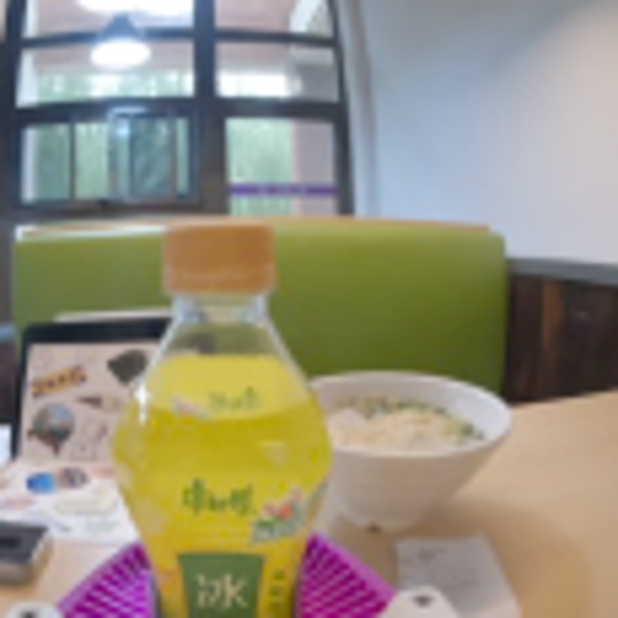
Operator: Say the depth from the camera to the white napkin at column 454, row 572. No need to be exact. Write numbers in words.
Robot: twenty-nine centimetres
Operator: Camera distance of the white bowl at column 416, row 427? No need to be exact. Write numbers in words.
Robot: forty centimetres
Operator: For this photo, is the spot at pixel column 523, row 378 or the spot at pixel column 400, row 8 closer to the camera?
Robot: the spot at pixel column 523, row 378
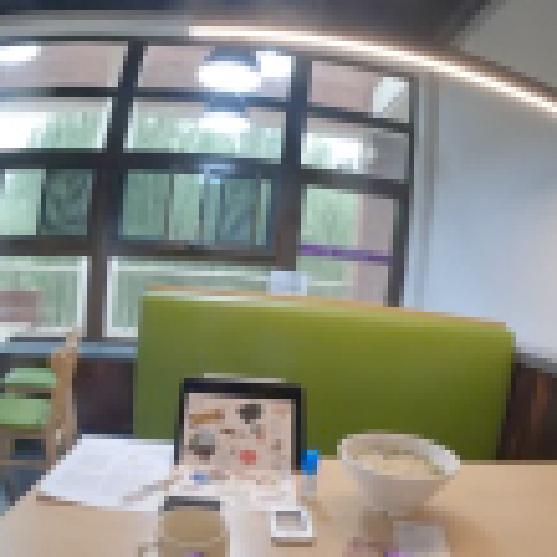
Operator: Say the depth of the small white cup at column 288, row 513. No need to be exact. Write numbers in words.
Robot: sixty-one centimetres
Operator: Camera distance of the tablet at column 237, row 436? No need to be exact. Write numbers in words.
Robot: eighty-two centimetres
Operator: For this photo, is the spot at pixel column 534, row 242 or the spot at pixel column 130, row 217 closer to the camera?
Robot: the spot at pixel column 534, row 242
